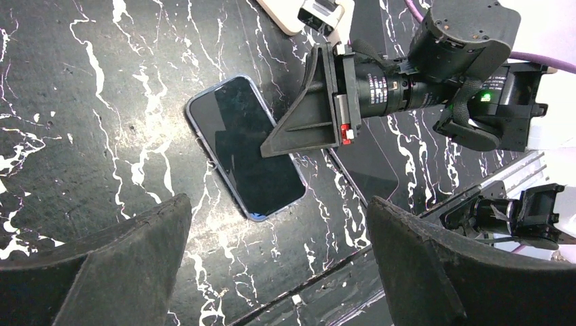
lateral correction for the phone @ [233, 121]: left
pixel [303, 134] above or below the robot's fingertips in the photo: above
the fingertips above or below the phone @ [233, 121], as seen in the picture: below
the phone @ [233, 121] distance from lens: 32.1 cm
